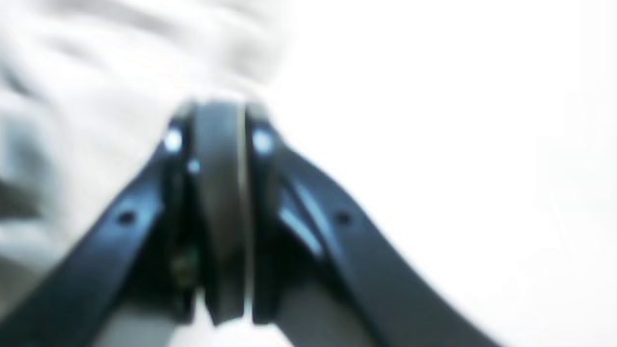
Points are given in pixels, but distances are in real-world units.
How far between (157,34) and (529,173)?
0.753ft

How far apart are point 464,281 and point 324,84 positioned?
13.1cm

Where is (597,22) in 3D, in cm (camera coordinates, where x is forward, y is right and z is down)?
(35.1, 17.3, -9.2)

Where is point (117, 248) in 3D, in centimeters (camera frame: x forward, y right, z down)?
(7.5, -2.8, 1.1)

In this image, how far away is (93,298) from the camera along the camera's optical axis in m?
0.07

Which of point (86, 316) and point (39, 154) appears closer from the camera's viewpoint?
point (86, 316)

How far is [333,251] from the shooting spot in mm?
77

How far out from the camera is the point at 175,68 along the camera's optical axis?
1.040ft

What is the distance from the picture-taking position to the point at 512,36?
34.1 cm

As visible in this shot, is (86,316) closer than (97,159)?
Yes

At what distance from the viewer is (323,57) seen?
324 mm

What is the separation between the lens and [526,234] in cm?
27.7

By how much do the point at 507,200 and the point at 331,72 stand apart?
11.8cm

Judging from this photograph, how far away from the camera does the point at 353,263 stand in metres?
0.07

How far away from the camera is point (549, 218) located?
0.926 ft

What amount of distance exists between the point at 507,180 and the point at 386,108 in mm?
73
